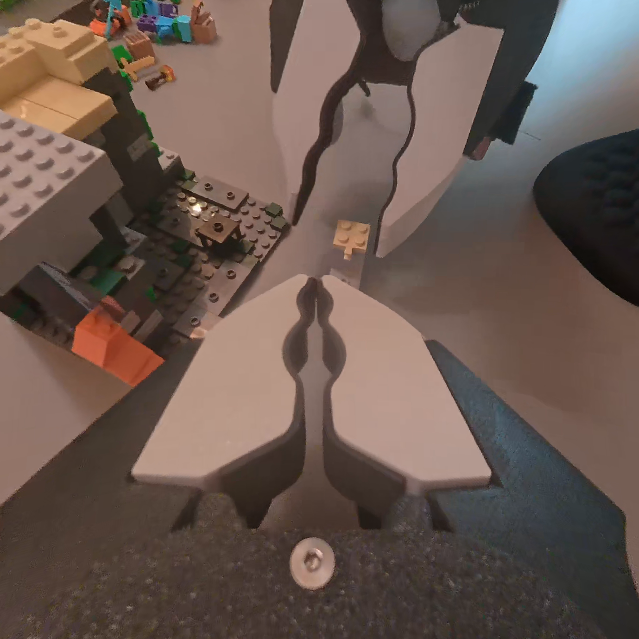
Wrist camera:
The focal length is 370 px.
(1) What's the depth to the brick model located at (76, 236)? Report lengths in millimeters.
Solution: Roughly 114 mm.
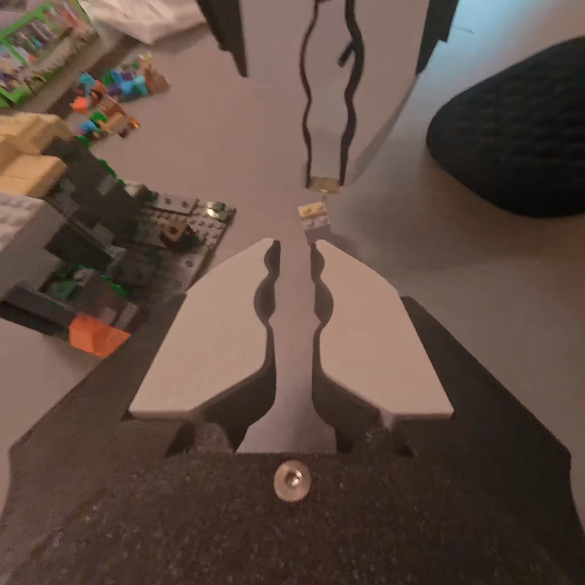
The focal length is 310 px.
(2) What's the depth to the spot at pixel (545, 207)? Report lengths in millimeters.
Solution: Roughly 180 mm.
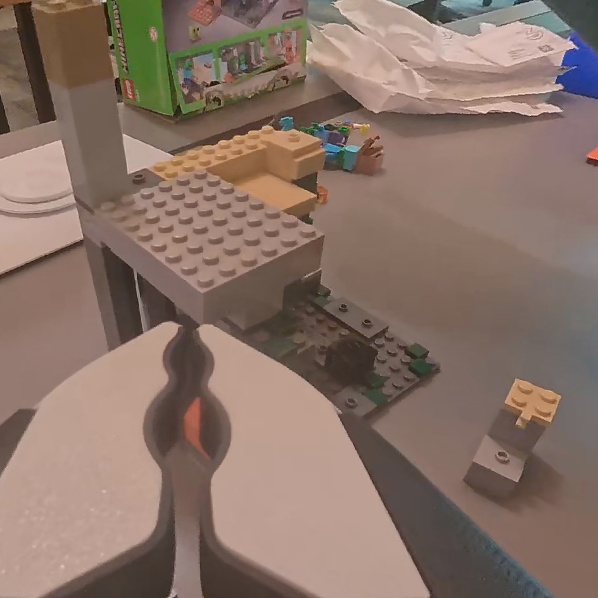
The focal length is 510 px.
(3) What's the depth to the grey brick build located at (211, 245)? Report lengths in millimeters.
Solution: Roughly 160 mm.
